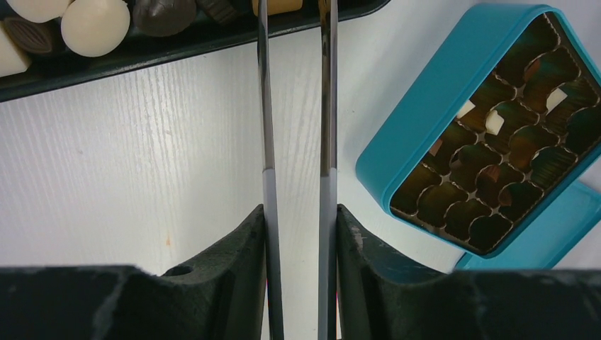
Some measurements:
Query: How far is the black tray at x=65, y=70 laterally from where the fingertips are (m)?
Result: The left/right displacement of the black tray at x=65, y=70 relative to the tool tip is 0.135 meters left.
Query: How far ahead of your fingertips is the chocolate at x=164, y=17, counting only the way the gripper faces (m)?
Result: Along the tool axis, the chocolate at x=164, y=17 sits beyond the tool tip by 0.099 meters.
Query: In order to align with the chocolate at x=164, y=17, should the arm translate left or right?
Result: Measured against the claw, the chocolate at x=164, y=17 lies left.
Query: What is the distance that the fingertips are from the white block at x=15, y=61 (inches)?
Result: Measured from the fingertips, the white block at x=15, y=61 is 7.0 inches away.
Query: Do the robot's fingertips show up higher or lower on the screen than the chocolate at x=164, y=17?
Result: In the picture, the robot's fingertips appear lower than the chocolate at x=164, y=17.
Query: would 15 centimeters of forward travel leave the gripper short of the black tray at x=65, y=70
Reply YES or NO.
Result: NO.
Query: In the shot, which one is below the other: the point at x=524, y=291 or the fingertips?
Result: The point at x=524, y=291 appears below the fingertips in the shot.
